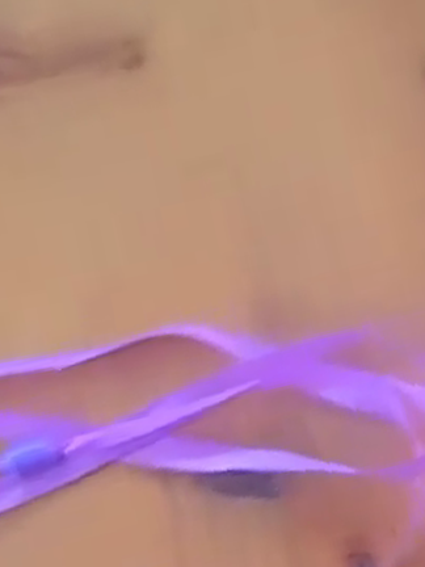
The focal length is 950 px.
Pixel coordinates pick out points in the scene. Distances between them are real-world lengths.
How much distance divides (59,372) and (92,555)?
5.3cm

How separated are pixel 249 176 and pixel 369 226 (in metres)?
0.041

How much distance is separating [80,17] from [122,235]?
80 mm

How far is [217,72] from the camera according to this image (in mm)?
307

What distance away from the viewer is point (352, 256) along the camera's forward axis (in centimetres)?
28.4

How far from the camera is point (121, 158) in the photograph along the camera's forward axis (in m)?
0.305

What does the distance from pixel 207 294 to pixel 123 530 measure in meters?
0.071

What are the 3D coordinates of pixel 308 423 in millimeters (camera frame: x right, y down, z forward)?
(28, 40, 277)

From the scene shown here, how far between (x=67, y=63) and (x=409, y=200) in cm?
12.2

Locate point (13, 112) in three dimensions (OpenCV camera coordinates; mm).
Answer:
(-64, -56, 315)

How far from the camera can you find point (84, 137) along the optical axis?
310mm

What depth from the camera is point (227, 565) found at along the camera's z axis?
0.272m

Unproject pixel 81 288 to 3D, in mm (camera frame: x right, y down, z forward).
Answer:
(-40, 1, 298)

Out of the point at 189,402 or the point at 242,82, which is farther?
the point at 242,82

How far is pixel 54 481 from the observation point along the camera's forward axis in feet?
0.913

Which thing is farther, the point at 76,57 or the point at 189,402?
the point at 76,57

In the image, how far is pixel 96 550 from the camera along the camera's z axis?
0.274 meters

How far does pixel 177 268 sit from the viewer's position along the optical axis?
293 millimetres

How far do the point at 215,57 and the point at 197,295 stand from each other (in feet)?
0.264

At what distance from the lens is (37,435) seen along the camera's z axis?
0.283m
